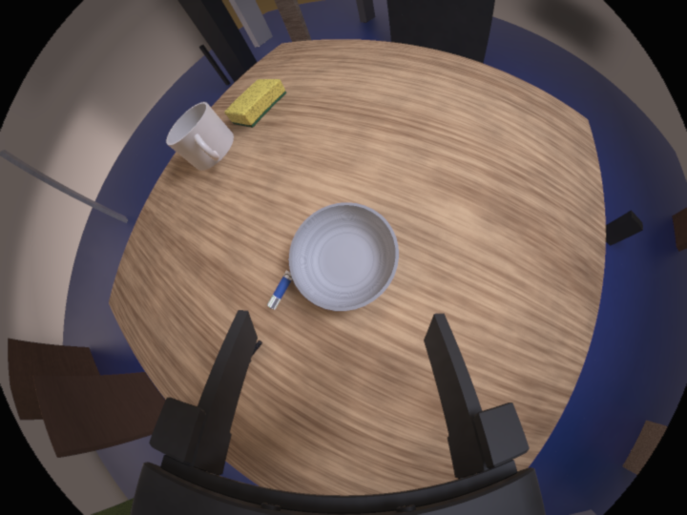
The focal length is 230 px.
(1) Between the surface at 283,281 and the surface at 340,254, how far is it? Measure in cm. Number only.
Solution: 7
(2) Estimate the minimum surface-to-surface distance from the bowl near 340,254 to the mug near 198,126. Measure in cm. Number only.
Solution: 19
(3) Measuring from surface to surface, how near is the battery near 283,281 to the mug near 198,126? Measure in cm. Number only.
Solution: 21
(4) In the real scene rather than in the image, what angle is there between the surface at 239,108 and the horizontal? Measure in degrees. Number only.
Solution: 1
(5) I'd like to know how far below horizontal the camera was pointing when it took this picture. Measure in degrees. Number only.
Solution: 72
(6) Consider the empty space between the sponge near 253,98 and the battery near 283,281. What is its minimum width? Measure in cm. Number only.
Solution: 27
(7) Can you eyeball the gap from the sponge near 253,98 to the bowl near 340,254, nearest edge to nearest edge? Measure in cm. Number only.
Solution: 24
